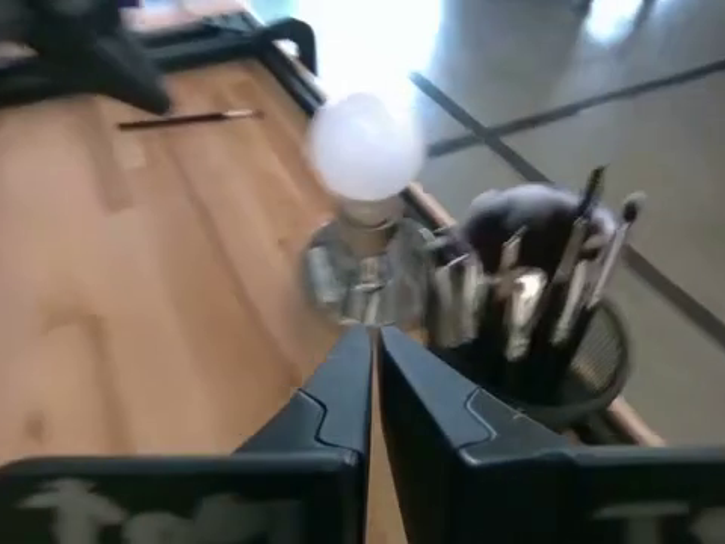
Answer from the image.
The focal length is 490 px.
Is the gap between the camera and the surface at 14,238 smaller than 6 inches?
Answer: No
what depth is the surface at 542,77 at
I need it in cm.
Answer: 228.9 centimeters
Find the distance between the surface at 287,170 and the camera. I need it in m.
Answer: 0.435 meters
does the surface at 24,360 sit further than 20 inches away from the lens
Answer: No
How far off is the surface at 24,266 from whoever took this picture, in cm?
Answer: 34.4 centimeters
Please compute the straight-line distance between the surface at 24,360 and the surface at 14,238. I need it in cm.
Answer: 11.8 centimeters
